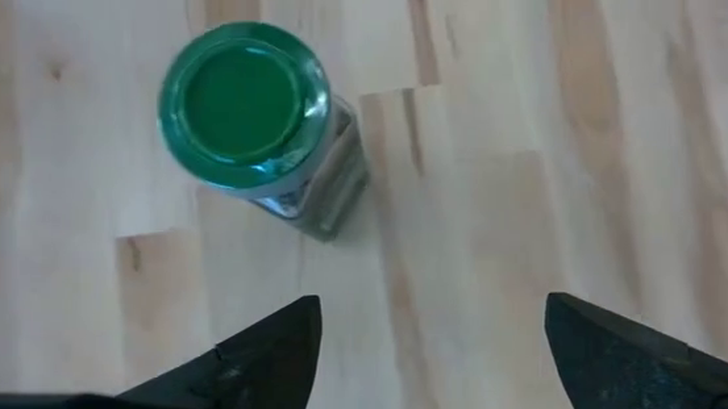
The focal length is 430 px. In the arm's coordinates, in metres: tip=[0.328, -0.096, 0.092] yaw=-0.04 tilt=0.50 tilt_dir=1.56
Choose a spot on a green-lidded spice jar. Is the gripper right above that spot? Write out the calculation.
Green-lidded spice jar: pixel (244, 104)
Spot straight below the gripper: (417, 308)
Offset right in the picture ≈ -0.045 m
Offset up in the picture ≈ 0.050 m
Picture right, in the arm's axes = (cos(yaw), sin(yaw)) = (cos(-0.04), sin(-0.04)) = (0.999, -0.040)
Picture up, in the arm's axes = (-sin(yaw), cos(yaw)) = (0.040, 0.999)
Move = offset right · picture right + offset up · picture up = -0.045 · (0.999, -0.040) + 0.050 · (0.040, 0.999) = (-0.043, 0.052) m
Target = tip + move = (0.328, -0.096) + (-0.043, 0.052) = (0.285, -0.044) m
Length of the move = √((-0.043)² + 0.052²) = 0.067 m
Lined up (within 0.02 m)? 0.067 ≥ 0.02, so no
